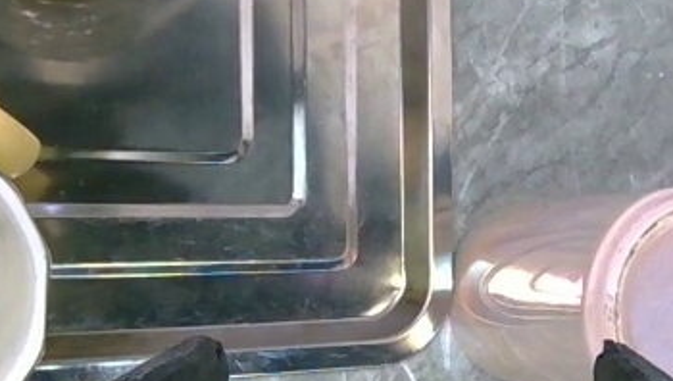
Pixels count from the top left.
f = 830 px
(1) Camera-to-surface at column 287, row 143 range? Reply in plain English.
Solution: Estimated at 35.2 cm.
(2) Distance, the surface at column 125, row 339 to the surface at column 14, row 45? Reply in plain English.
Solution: Looks like 11.6 cm.
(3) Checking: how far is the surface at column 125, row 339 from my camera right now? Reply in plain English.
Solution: The camera is 32.7 cm from the surface at column 125, row 339.
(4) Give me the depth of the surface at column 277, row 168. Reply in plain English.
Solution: About 35.0 cm from the camera.
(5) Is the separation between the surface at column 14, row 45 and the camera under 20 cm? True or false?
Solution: False
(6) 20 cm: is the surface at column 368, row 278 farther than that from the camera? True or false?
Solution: True
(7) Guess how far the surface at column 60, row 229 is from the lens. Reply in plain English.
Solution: Roughly 32.4 cm.
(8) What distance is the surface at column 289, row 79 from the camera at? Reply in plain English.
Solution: Roughly 35.4 cm.
